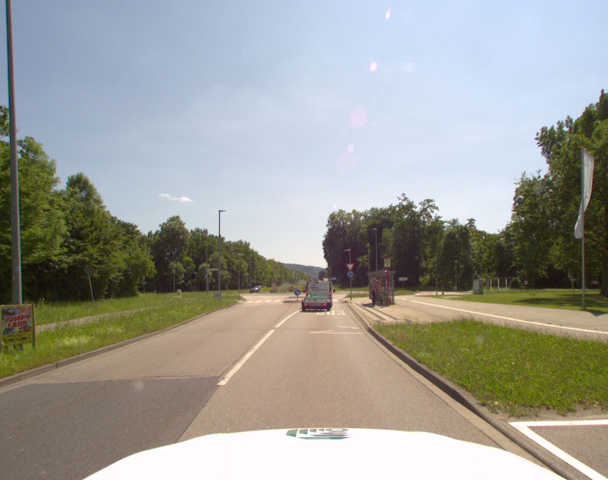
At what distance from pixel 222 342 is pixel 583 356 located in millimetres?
8356

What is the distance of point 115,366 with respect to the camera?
759 cm

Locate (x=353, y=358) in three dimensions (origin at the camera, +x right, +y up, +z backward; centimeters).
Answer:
(106, -251, -788)

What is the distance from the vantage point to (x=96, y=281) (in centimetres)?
3189

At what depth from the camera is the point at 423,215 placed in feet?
263

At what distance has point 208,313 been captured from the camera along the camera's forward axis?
24.0 m

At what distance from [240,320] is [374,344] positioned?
31.8 feet

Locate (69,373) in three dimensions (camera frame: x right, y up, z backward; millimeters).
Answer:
(-4452, -2523, -7093)

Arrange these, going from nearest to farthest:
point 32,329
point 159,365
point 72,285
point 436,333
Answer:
1. point 159,365
2. point 32,329
3. point 436,333
4. point 72,285

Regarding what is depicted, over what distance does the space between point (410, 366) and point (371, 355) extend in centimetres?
141

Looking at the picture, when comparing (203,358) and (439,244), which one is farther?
(439,244)

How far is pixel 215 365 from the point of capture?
7.31 metres

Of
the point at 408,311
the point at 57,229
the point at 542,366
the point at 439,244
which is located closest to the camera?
the point at 542,366

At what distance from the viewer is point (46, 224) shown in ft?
76.4

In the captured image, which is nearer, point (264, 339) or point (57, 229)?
point (264, 339)

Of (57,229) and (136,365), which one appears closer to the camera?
(136,365)

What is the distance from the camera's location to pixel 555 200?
24.7m

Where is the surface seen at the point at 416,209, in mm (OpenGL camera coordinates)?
(22871, 5827, -77806)

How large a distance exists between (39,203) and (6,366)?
19.7 meters

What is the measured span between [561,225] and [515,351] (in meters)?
25.1

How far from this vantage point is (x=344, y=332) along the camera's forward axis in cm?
1269

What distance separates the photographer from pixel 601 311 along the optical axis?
593 inches

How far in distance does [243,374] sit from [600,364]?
5885 mm
